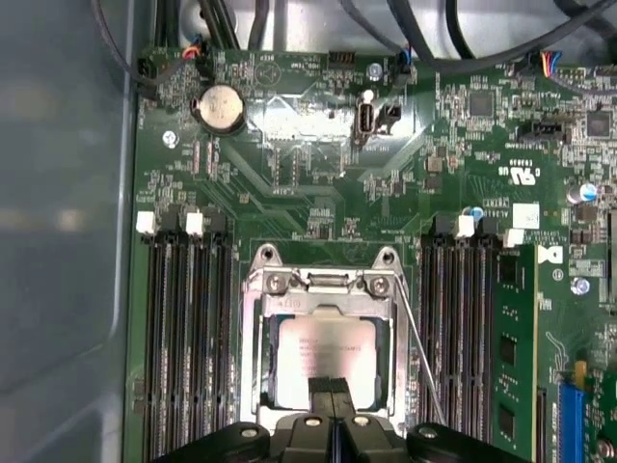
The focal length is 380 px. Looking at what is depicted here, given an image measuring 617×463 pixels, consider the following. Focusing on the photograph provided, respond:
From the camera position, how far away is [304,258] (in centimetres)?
17.7

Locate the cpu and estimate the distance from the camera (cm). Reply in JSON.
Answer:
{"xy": [323, 356], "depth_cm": 16.8}

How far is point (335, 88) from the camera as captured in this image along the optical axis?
18.0 cm

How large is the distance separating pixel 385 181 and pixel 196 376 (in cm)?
12.4

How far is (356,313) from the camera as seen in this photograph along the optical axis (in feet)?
0.556

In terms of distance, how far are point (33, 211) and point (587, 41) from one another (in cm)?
25.8

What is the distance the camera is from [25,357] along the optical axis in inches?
4.42

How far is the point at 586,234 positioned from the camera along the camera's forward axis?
18.0 cm

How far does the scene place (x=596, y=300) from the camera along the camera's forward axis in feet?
0.591

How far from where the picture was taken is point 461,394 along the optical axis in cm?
17.4

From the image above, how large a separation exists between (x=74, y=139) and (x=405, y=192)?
5.38 inches

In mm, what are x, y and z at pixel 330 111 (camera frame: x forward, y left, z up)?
(180, -11, 58)

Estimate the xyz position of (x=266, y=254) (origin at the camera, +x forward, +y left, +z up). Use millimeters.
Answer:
(177, 18, -9)

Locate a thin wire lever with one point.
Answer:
[422,353]

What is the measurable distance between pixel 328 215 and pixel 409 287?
1.97 inches

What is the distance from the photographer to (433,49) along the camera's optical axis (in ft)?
0.640
